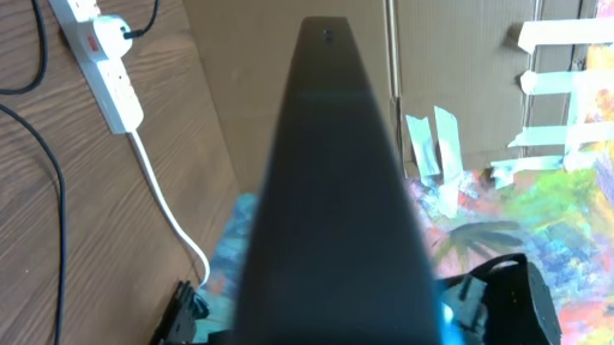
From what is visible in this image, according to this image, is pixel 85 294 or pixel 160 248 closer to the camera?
pixel 85 294

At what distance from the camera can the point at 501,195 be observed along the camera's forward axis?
99.0 cm

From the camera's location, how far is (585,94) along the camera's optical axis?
0.852 m

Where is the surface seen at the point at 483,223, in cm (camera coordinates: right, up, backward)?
(48.3, -13.9, -103.3)

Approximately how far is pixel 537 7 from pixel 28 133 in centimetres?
90.0

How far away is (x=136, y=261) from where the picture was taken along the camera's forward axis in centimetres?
58.1

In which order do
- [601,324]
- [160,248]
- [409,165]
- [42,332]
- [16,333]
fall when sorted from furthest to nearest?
[601,324] > [409,165] > [160,248] > [42,332] > [16,333]

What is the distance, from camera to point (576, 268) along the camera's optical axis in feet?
3.549

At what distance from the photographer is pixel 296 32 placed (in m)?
0.866

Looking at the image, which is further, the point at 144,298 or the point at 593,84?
the point at 593,84

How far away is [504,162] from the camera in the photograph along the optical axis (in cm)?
94.5

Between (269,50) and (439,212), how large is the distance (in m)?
0.600

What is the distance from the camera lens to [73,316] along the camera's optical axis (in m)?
0.453

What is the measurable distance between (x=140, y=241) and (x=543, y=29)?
0.876 metres

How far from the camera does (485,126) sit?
0.907 m

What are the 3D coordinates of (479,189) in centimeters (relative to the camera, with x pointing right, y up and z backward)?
(44.7, -4.5, -98.7)

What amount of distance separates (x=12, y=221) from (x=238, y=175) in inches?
26.66

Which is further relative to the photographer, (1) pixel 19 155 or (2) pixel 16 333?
(1) pixel 19 155

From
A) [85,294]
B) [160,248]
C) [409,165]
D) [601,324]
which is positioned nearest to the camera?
[85,294]

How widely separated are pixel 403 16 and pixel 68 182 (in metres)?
0.687

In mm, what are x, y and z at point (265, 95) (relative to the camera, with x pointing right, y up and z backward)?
(-98, 184, -946)

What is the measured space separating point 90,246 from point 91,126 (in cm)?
15.7

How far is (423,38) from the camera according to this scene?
835 millimetres
